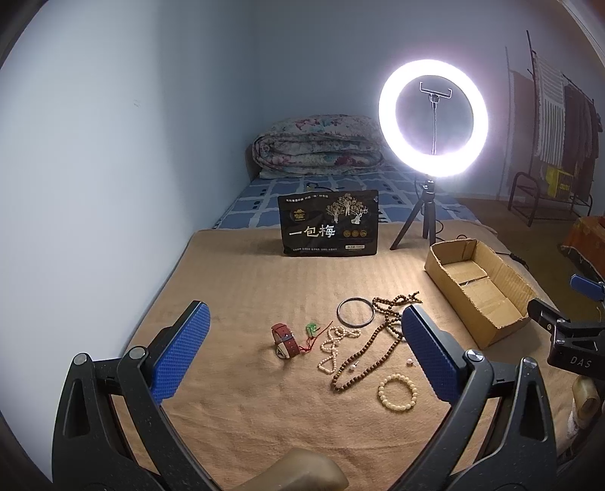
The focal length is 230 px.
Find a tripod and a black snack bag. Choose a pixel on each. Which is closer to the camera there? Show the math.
Tripod: pixel (433, 119), depth ≈ 39.3 cm
Black snack bag: pixel (328, 225), depth ≈ 55.9 cm
Depths: 39.3 < 55.9
Answer: tripod
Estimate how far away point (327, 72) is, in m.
1.250
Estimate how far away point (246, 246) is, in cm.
62.8
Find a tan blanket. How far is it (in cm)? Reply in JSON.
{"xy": [246, 287], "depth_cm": 48.9}
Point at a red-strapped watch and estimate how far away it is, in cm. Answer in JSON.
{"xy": [286, 341], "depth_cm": 31.5}
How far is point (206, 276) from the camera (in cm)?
52.2
